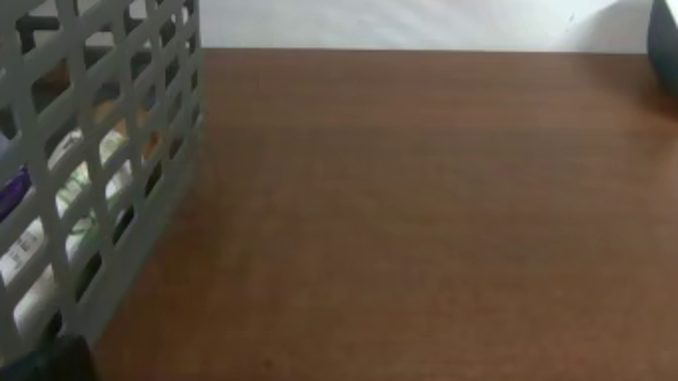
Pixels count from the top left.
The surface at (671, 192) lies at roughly 0.410m from the camera.
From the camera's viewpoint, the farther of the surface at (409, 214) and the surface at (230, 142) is the surface at (230, 142).
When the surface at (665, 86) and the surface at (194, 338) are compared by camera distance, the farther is the surface at (665, 86).
